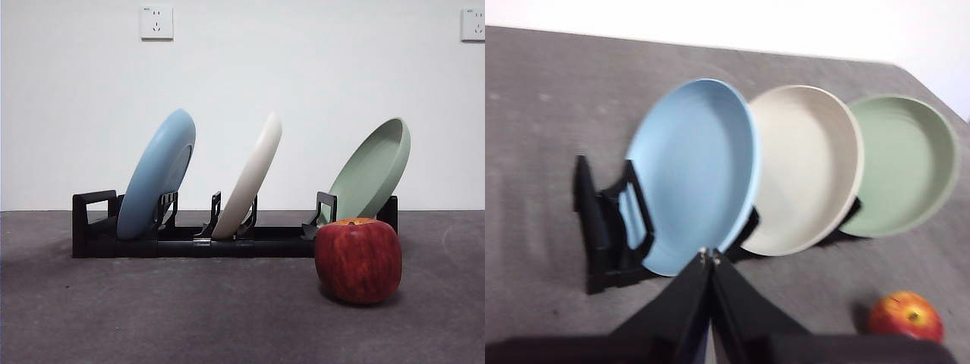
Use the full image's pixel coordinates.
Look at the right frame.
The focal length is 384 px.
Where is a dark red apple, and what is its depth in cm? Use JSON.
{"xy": [906, 317], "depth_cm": 40.2}
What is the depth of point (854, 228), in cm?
50.0
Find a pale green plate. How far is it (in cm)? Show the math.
Pixel: (902, 161)
Endpoints: (895, 233), (906, 98)
Size in the image = sqrt((906 - 895)^2 + (233 - 98)^2) = 135 px
Real size: about 18.4 cm
Distance from the camera = focal length * real size / size in the image = 384 * 18.4 / 135 = 52.3 cm
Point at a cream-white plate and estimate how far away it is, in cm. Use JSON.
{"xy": [805, 167], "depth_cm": 44.8}
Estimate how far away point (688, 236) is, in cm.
38.7
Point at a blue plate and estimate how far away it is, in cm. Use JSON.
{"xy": [696, 173], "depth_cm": 40.4}
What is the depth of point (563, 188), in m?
0.461
